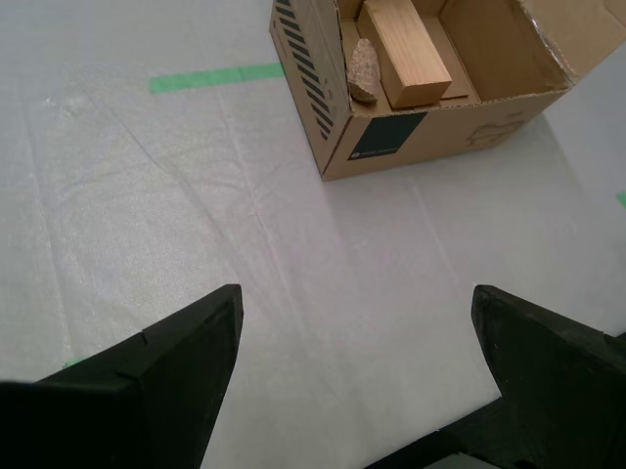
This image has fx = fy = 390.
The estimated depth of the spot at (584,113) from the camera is 44.6 centimetres.
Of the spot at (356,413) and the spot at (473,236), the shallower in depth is the spot at (356,413).
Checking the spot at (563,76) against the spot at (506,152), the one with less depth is the spot at (563,76).
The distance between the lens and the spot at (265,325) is 29.1 centimetres.
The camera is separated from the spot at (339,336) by 30.1 centimetres.
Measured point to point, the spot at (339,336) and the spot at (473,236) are 16.1 centimetres apart.
